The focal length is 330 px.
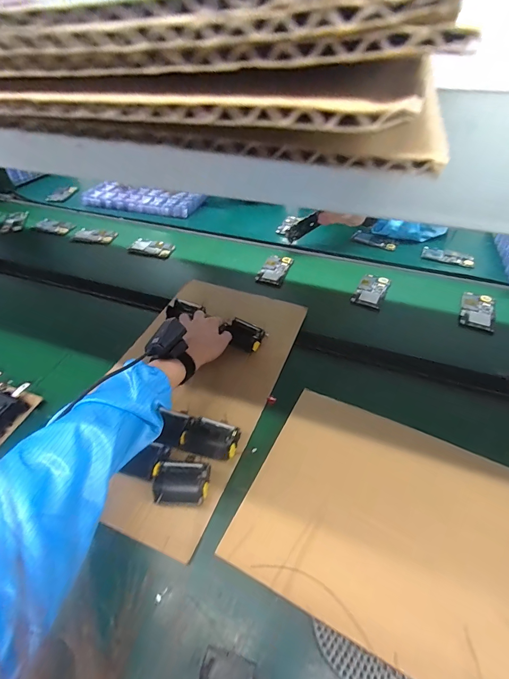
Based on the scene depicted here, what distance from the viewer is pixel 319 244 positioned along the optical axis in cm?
98.1

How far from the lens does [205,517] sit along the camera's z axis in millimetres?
440

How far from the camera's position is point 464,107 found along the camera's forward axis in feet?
0.387

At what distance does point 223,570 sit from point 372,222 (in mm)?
872

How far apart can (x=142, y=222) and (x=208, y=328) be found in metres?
0.617

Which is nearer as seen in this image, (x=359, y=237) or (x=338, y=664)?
(x=338, y=664)

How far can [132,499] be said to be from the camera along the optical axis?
1.467 feet

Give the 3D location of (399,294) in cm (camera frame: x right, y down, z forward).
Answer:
(33.8, -10.6, 77.4)

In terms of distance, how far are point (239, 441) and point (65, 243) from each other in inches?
34.30

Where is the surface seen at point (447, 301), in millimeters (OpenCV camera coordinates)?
(437, -86, 752)

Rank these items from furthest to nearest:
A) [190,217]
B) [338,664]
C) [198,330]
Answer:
[190,217] > [198,330] > [338,664]

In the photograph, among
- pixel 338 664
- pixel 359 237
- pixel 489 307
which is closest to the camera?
pixel 338 664

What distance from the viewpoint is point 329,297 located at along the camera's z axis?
786mm

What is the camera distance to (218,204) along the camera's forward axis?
1139 mm

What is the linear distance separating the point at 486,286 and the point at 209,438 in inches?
29.33

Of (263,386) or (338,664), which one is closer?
(338,664)

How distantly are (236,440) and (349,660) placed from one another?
0.272 metres

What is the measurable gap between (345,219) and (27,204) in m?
1.090

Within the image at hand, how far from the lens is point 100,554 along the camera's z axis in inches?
16.25

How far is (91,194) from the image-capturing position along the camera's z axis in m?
1.120

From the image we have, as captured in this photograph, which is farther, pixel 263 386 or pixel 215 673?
pixel 263 386

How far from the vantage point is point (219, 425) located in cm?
51.7

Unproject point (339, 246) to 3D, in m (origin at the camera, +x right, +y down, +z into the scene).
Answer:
(0.247, -0.270, 0.967)
